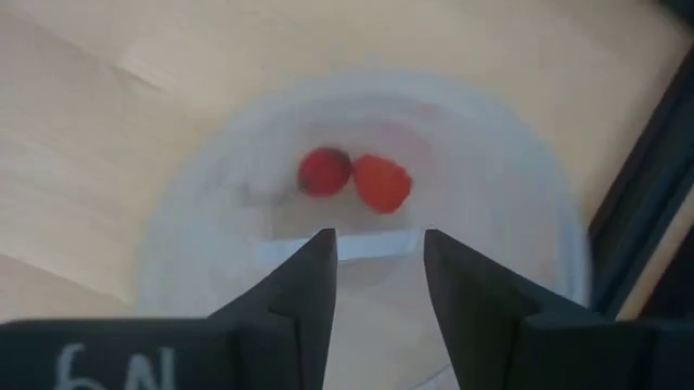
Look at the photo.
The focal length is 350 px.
Relative to the claw's center line in the wrist camera, how far up or down is the red berry located at (323, 172)? (in millimeters) Reply in plain English. About 10 mm up.
do i go right to grab the translucent tupperware tub located at (234, 218)? Reply YES or NO. NO
Sideways adjustment for the red berry located at (323, 172)? (in millimeters) Reply in plain English. Maybe 21 mm left.
How far must the end effector move forward until its tips are level with the translucent tupperware tub located at (234, 218)? (in millimeters) Reply in plain English. Roughly 45 mm.
Tell me how much farther the gripper must advance to line up with the red berry located at (323, 172). (in millimeters) Reply in plain English. 52 mm ahead.
